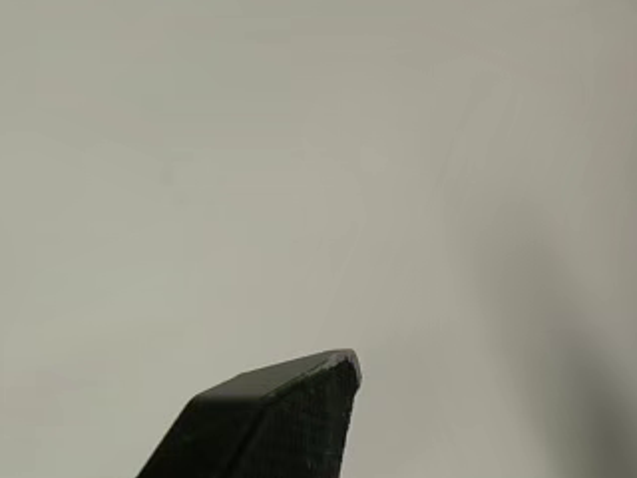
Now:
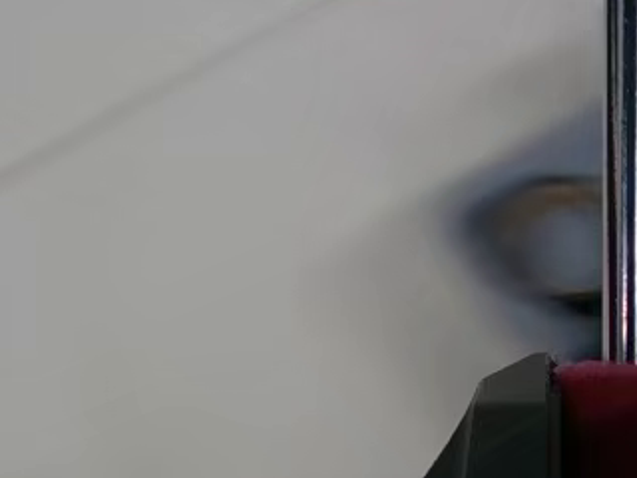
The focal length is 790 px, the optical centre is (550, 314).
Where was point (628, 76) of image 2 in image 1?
moved
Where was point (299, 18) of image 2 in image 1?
out of view
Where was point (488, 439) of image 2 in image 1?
on the gripper
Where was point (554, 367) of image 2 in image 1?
on the gripper
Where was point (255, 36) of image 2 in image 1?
out of view
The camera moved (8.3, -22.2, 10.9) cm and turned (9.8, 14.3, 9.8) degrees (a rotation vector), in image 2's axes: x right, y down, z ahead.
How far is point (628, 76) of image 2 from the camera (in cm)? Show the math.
In image 1: it moved, so can't triangulate
Depth by eye ≈ 9.6 cm
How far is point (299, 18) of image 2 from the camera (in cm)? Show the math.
In image 1: out of view, so can't triangulate
Depth by eye ≈ 28.8 cm
